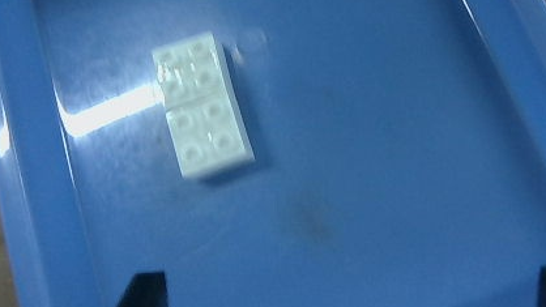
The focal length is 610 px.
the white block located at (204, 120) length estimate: 7 centimeters.
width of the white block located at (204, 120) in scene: 3 centimeters.
